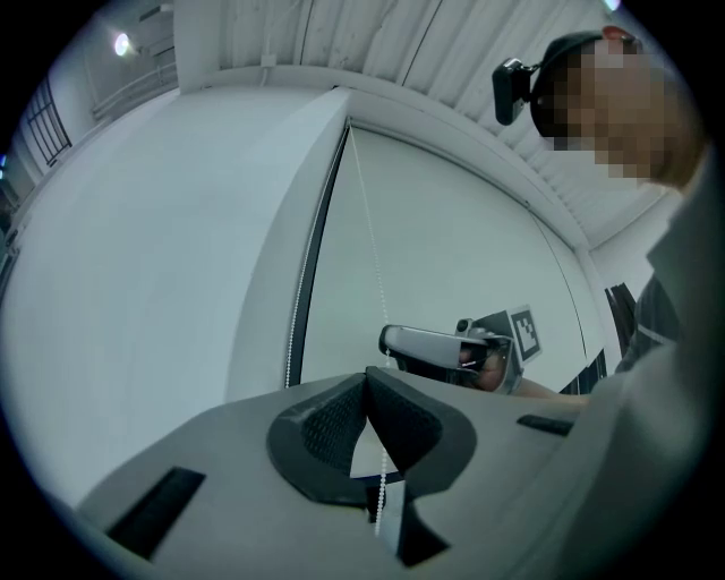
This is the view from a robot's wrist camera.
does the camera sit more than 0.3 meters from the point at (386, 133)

Yes

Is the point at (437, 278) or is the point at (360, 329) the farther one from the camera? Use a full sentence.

Of the point at (437, 278) and the point at (360, 329), the more remote from the camera is the point at (437, 278).

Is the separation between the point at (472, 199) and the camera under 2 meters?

Yes

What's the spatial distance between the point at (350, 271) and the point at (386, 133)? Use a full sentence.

Between the point at (350, 271) and the point at (386, 133), the distance is 0.940 meters.

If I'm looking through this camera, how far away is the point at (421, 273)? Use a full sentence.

Looking through the camera, the point at (421, 273) is about 0.418 meters away.

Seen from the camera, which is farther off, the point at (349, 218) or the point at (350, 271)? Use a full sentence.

Comparing the point at (349, 218) with the point at (350, 271), the object at greater depth is the point at (349, 218).

